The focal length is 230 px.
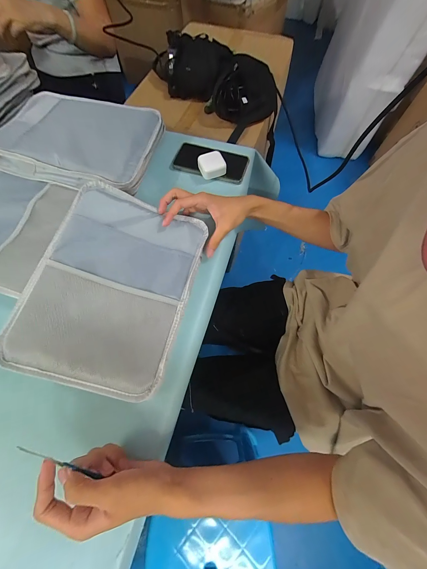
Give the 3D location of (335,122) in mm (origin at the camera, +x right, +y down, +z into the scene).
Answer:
(710, -946, 1357)

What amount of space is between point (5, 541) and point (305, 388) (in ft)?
1.65

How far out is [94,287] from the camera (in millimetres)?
359

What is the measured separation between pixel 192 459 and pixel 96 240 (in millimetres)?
779

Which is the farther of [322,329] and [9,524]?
[322,329]

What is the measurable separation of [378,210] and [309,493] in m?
0.41

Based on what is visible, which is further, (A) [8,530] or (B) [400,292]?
(A) [8,530]

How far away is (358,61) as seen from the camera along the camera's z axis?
45.41 inches

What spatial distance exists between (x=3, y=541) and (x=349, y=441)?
543 mm

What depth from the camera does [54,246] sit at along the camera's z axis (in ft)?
1.19

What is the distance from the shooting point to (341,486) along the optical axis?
0.30m

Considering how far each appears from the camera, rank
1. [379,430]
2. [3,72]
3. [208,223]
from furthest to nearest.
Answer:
1. [3,72]
2. [208,223]
3. [379,430]

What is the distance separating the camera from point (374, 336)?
0.946 feet

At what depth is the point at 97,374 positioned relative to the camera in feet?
1.06

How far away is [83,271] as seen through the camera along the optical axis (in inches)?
14.14

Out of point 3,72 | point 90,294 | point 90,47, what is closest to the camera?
point 90,294

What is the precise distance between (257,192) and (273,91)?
26.2 centimetres

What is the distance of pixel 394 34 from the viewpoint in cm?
103.9

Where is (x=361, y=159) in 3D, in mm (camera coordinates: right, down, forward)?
(975, -823, 1533)

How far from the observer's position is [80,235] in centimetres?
37.1

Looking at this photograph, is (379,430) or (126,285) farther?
(126,285)

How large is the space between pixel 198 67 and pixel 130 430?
878 millimetres

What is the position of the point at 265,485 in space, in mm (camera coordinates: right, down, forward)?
(70, 269, 311)
